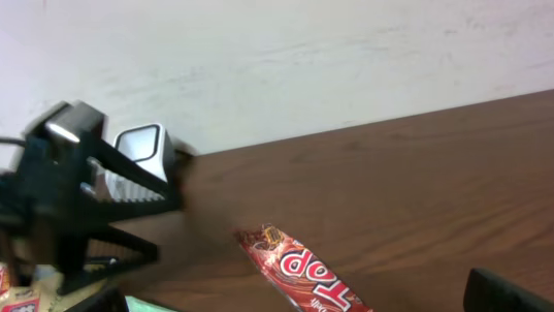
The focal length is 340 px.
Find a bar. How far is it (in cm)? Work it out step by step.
Pixel: (310, 281)
Edge pixels: (286, 298), (321, 261)
Span in the image = √((321 - 286)² + (298 - 261)²) = 51 px
Real span ≈ 4.5 cm
Depth = focal length × real span / span in the image = 340 × 4.5 / 51 = 30.0 cm
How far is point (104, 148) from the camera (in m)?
0.213
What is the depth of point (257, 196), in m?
0.456
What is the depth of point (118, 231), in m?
0.281
